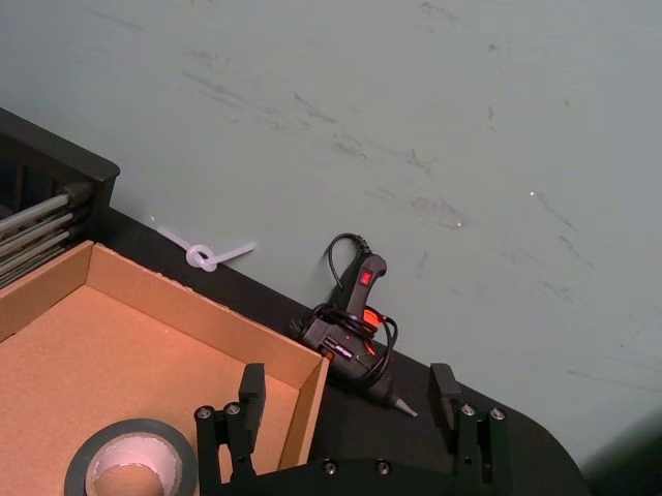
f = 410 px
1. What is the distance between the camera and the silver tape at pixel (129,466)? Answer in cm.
22.4 cm
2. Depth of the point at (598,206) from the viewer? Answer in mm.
328 mm
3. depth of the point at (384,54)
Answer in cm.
30.9 cm
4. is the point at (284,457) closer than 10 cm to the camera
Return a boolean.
false
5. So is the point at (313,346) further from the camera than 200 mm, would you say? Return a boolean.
true
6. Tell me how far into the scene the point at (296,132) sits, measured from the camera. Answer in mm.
346 mm
